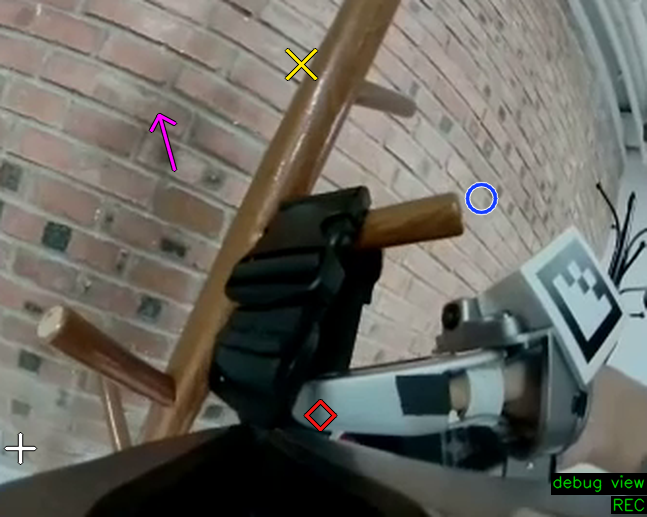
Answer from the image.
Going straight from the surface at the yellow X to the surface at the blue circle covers 54.8cm.
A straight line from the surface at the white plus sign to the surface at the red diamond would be 69.5cm long.
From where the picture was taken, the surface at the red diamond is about 13.2cm away.
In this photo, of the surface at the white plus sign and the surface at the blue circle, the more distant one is the surface at the blue circle.
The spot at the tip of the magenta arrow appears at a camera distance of 35.9cm.
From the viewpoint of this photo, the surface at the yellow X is 44.6cm away.
